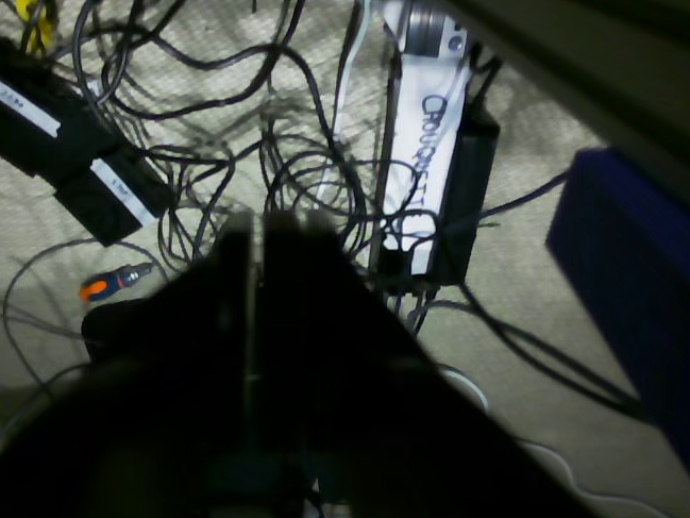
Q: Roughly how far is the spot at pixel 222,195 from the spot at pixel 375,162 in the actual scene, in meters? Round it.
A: 0.21 m
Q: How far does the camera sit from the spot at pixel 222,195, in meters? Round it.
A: 0.78 m
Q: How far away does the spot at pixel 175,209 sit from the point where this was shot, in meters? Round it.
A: 0.78 m
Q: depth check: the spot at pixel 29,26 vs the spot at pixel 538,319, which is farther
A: the spot at pixel 538,319
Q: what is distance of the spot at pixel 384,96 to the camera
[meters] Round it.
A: 0.73 m
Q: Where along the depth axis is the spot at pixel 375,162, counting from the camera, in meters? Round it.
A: 0.75 m
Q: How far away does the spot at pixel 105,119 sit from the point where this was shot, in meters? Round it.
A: 0.68 m
